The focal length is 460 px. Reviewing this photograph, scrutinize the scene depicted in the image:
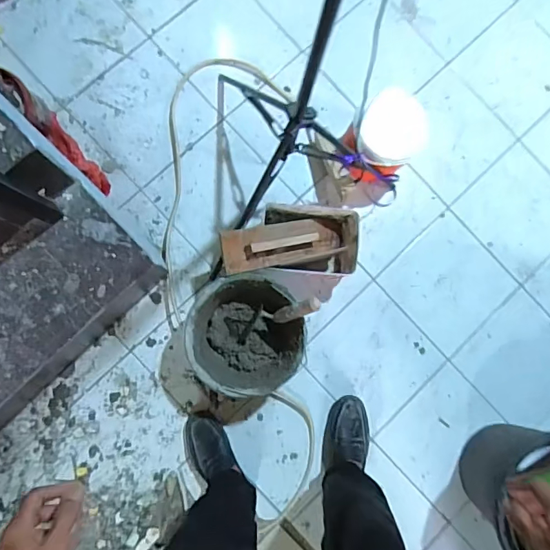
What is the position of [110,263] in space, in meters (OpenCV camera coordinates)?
(-0.354, -0.024, 0.983)

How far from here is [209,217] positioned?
4.052ft

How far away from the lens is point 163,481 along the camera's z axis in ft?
3.825

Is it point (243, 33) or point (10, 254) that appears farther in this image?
point (243, 33)

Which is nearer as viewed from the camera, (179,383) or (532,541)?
(532,541)

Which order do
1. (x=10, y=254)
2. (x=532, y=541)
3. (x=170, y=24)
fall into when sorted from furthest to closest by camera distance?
(x=170, y=24)
(x=10, y=254)
(x=532, y=541)

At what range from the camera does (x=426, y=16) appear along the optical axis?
1341mm

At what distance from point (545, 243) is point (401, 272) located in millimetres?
431

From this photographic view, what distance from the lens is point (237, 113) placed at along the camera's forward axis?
126.1 centimetres

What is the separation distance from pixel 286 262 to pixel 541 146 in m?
0.854

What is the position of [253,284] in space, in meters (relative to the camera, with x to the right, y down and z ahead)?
(-0.051, 0.022, 1.071)

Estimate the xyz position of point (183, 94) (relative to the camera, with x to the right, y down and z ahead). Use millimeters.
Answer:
(-252, -495, 1254)

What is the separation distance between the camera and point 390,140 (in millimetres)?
1255

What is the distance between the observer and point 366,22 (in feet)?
4.358

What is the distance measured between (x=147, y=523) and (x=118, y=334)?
0.477 meters

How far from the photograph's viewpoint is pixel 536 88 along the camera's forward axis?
1340 mm

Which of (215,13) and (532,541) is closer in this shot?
(532,541)

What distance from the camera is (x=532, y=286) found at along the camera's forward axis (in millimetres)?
1296

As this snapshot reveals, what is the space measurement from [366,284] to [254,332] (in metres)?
0.340

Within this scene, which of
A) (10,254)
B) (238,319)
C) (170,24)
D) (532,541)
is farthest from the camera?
(170,24)

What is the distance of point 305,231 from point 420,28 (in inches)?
29.21

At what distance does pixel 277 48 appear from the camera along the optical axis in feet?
4.211

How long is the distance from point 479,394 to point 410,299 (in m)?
0.315
